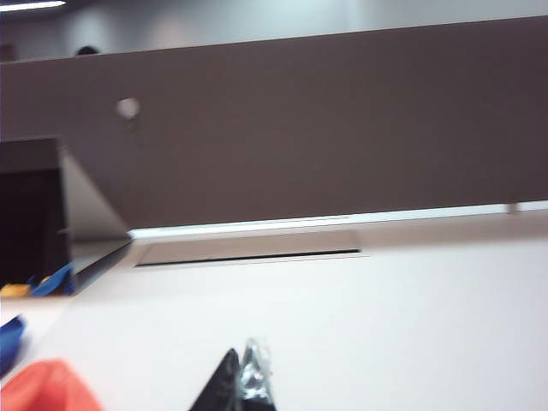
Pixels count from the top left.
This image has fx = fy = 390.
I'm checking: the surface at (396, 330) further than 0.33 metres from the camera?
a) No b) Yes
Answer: b
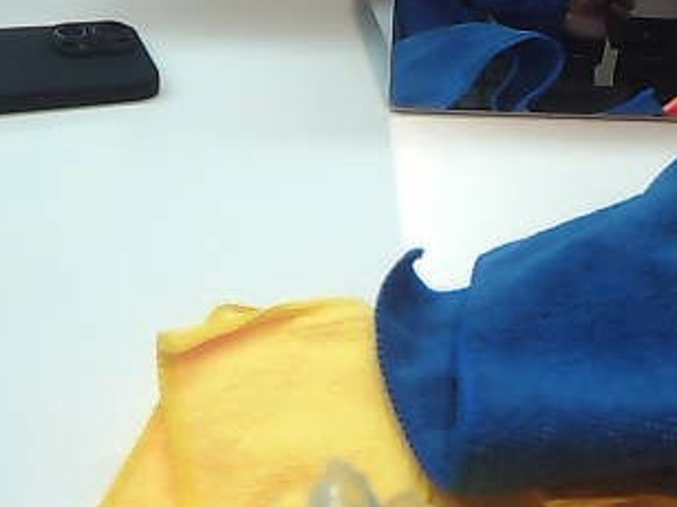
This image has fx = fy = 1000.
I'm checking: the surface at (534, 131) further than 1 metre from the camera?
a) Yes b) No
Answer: b
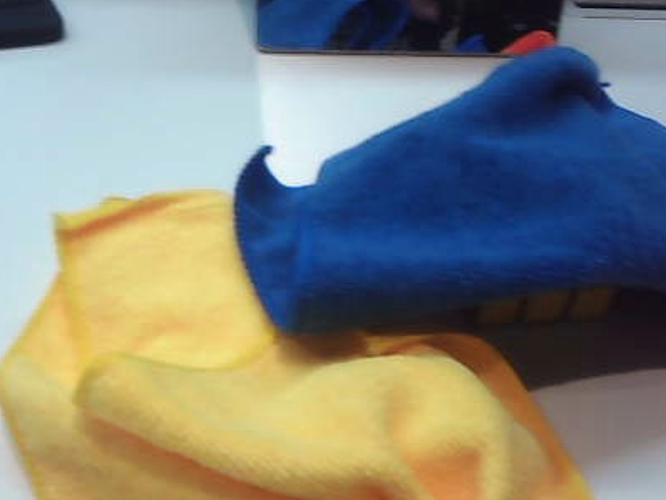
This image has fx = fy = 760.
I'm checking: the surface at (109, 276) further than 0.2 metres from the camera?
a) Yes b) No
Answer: a
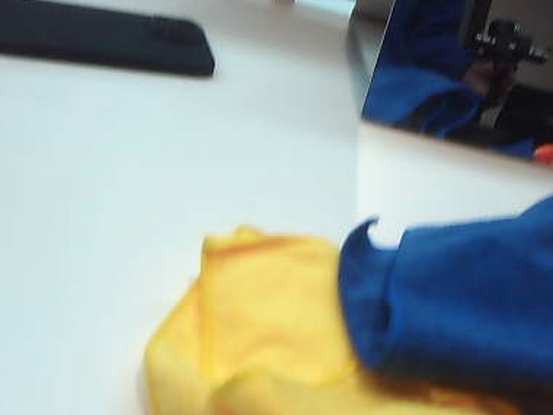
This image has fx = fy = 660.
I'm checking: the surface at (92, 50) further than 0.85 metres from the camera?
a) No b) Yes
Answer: a
